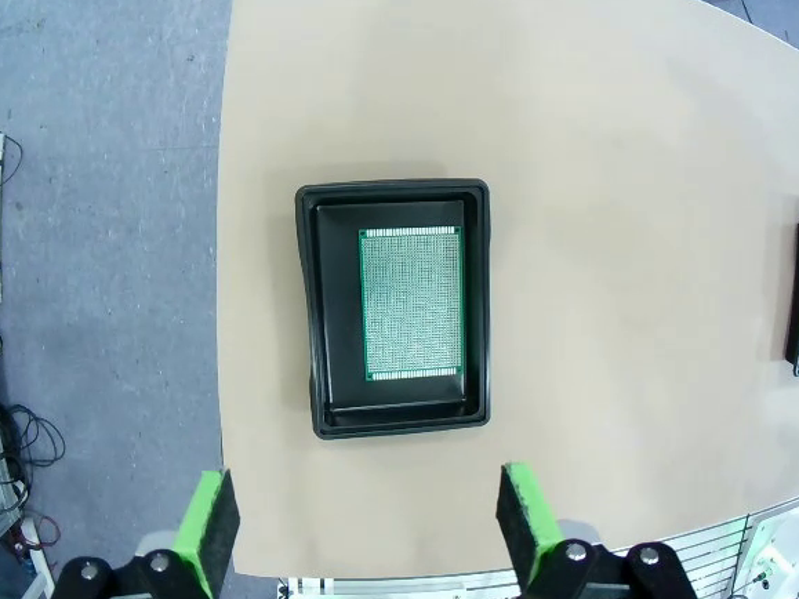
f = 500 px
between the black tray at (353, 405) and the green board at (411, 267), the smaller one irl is the green board.
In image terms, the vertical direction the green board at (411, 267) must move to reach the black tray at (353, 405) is down.
